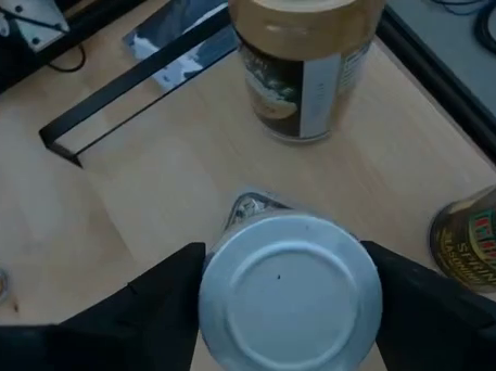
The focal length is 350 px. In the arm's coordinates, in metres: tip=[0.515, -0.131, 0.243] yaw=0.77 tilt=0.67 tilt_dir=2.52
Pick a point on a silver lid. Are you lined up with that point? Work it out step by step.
Silver lid: at (290, 284)
Where the gripper would land, going straight down: (282, 256)
Offset right in the picture ≈ 0.002 m
Offset up in the picture ≈ -0.009 m
Picture right, in the arm's axes = (cos(yaw), sin(yaw)) = (cos(0.77), sin(0.77)) = (0.718, 0.696)
Picture up, in the arm's axes = (-sin(yaw), cos(yaw)) = (-0.696, 0.718)
Move = offset right × picture right + offset up × picture up = 0.002 × (0.718, 0.696) + (-0.009) × (-0.696, 0.718) = (0.008, -0.005) m
Goal = tip + move = (0.515, -0.131) + (0.008, -0.005) = (0.523, -0.136) m
Distance to move = √(0.008² + (-0.005)²) = 0.009 m
Lined up (within 0.02 m)? 0.009 < 0.02, so yes
